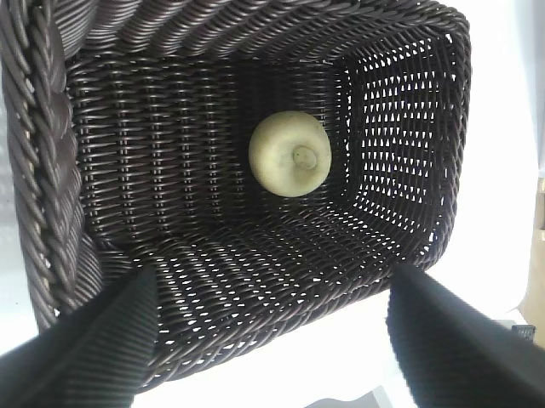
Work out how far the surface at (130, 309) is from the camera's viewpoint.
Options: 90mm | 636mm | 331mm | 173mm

90mm

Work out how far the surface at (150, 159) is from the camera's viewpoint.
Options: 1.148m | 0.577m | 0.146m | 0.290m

0.290m

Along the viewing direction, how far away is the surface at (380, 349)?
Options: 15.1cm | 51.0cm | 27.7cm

51.0cm

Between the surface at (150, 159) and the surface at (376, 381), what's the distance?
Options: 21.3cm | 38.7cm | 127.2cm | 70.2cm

38.7cm

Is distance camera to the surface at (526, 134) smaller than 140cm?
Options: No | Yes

Yes

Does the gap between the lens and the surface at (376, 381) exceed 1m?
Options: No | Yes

No

